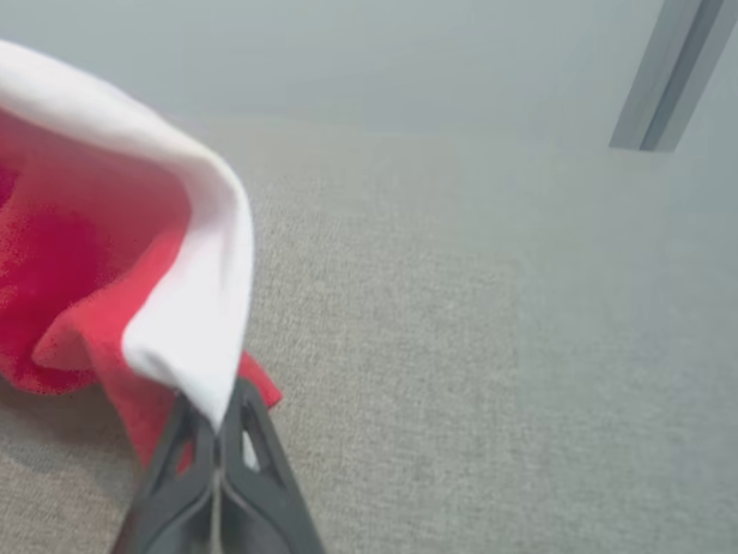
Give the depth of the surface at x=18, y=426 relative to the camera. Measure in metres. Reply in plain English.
The surface at x=18, y=426 sits 0.162 m from the camera.
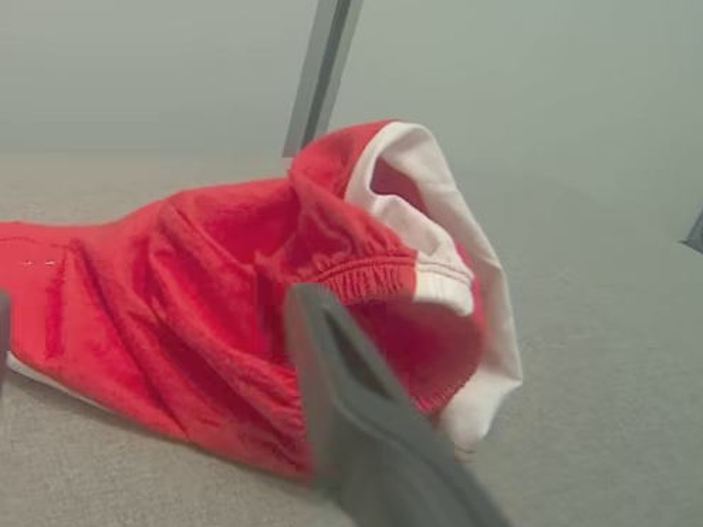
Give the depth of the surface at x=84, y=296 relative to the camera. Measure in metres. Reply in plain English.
The surface at x=84, y=296 sits 0.285 m from the camera.
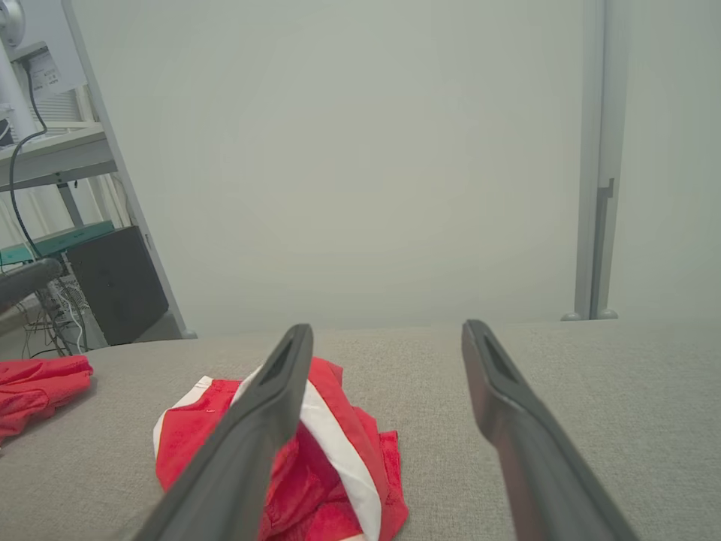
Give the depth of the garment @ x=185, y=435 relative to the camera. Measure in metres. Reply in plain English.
The garment @ x=185, y=435 sits 0.294 m from the camera.
